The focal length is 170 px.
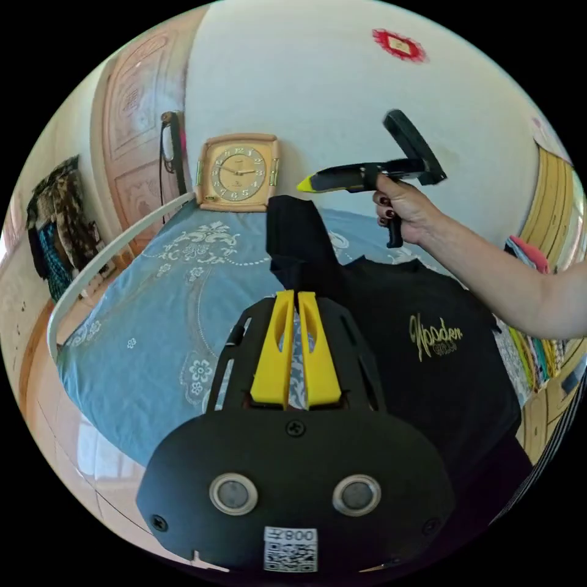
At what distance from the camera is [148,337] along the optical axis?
26.7 cm

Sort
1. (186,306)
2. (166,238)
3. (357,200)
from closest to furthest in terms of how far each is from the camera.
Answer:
(186,306), (166,238), (357,200)

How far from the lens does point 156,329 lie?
0.28 metres

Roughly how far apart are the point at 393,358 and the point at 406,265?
0.38 meters

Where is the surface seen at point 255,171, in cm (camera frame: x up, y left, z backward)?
(58.5, 18.7, -64.9)

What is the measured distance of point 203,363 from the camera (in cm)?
25.7

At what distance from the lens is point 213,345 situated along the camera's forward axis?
11.14 inches

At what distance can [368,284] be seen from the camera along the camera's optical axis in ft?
1.44

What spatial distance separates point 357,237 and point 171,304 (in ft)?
2.19

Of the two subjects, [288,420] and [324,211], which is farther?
[324,211]

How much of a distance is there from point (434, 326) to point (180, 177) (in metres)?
1.31

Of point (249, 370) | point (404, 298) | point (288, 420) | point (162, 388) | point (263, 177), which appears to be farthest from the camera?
point (263, 177)

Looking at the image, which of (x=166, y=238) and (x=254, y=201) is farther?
(x=254, y=201)

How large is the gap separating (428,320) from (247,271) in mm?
496

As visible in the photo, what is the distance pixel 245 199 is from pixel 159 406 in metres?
0.83

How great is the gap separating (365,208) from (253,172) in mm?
610

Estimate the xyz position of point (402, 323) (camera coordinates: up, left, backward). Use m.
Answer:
(-0.059, -0.251, -0.358)

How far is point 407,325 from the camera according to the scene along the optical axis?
355 millimetres

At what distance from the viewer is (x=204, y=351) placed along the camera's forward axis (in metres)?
0.27

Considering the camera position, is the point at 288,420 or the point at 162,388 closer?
the point at 288,420

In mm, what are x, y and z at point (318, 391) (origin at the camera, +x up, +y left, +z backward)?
(-38, -9, -63)

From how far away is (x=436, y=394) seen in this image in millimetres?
239

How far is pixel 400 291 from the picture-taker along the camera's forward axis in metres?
0.43
